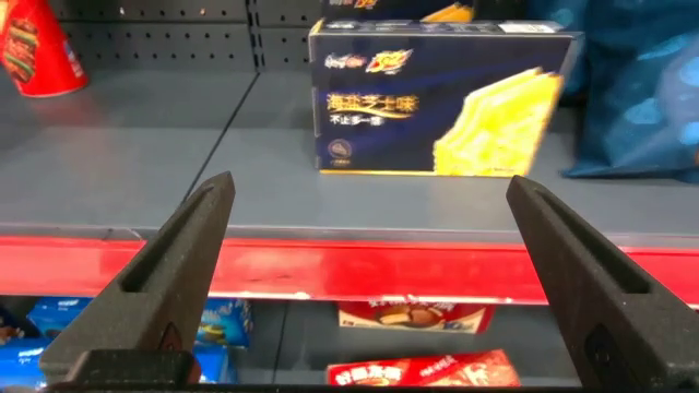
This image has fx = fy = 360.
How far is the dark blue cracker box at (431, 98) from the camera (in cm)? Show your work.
Real size ≈ 16.6 cm
Endpoints: (314, 98), (557, 98)
Apparent size = 557 − 314 = 243 px
Distance from the camera = focal length × real size ÷ apparent size = 360 × 16.6 ÷ 243 = 24.6 cm
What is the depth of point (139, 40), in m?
0.466
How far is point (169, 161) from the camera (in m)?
0.308
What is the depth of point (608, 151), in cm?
26.2
